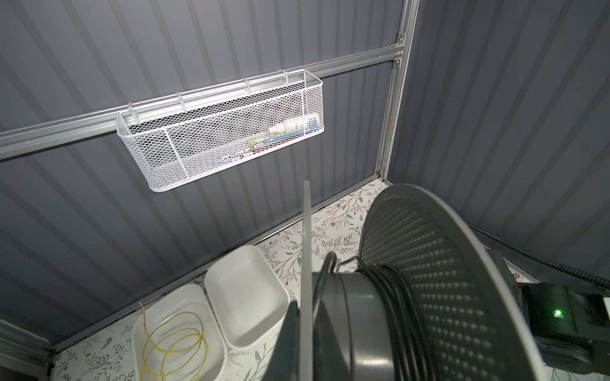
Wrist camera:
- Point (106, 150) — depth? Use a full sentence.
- The range from the camera to point (106, 150) is 42.7cm.
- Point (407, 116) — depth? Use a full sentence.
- The range from the camera to point (407, 116) is 77.8cm.
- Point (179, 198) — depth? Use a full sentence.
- The range from the camera to point (179, 198) is 55.5cm.
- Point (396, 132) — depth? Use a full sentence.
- The range from the camera to point (396, 132) is 84.4cm.
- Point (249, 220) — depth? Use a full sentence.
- The range from the camera to point (249, 220) is 72.3cm.
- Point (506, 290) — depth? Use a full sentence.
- The range from the camera to point (506, 290) is 7.0cm.
